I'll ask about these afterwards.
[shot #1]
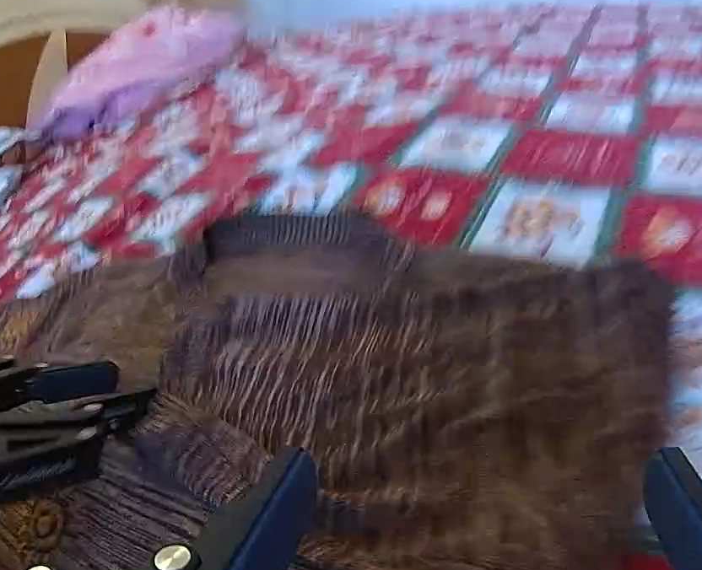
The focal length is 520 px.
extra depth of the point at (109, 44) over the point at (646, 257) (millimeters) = 1015
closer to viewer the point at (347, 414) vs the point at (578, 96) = point at (347, 414)
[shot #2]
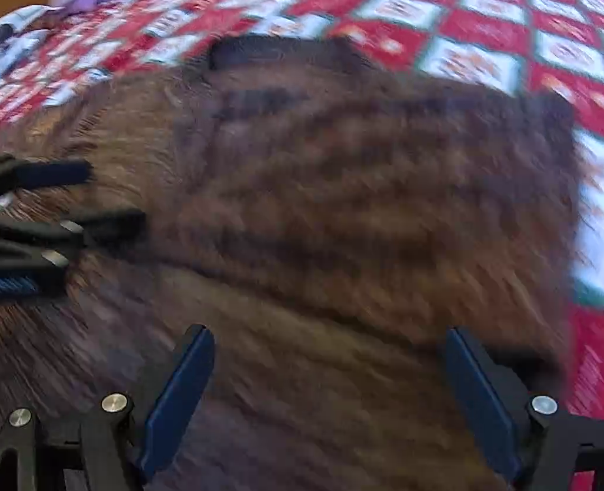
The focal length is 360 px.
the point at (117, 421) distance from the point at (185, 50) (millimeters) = 428
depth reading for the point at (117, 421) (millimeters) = 66
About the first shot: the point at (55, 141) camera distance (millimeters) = 1174
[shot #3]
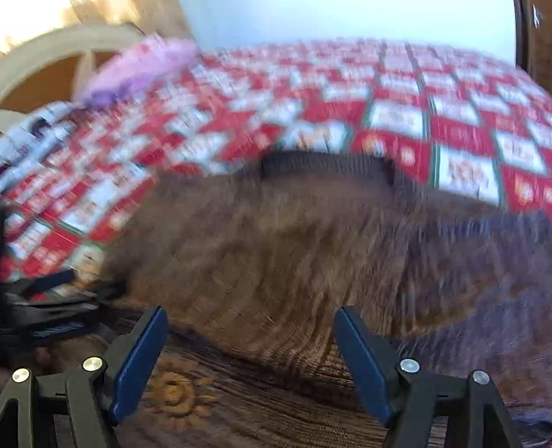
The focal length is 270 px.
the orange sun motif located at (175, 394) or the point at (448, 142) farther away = point at (448, 142)
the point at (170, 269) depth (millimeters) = 210
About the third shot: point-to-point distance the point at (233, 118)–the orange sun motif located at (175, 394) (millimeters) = 434
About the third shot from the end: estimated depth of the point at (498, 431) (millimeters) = 180
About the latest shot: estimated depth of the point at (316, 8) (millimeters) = 1520
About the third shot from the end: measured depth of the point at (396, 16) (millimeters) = 1251
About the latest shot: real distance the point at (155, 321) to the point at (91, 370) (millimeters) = 36
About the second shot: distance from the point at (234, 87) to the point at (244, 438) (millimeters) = 244
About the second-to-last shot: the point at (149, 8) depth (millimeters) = 561
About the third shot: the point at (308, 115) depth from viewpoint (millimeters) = 373
